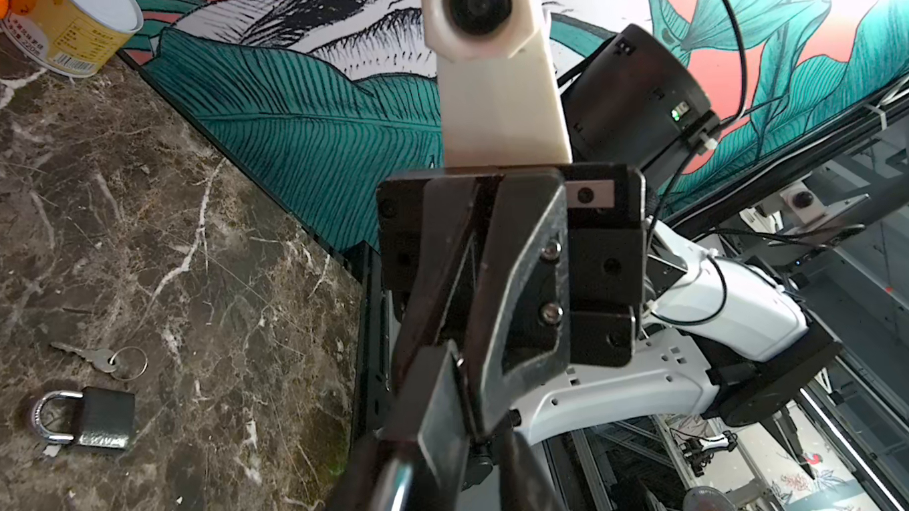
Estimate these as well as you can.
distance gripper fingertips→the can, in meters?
roughly 0.418 metres
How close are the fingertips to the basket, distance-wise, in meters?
no basket visible
